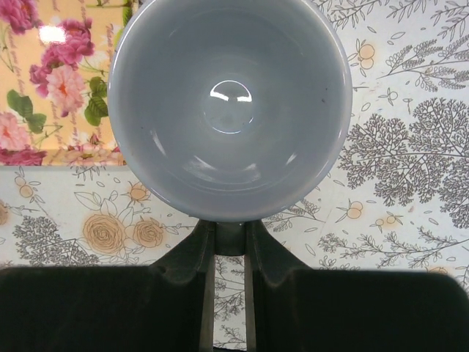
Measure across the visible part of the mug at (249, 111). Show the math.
True size ~ 8.5 cm
Edge pixels: (109, 111), (350, 111)
Size in the image = 350 - 109 = 241 px
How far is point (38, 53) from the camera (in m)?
0.214
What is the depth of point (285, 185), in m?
0.109
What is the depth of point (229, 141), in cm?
12.9
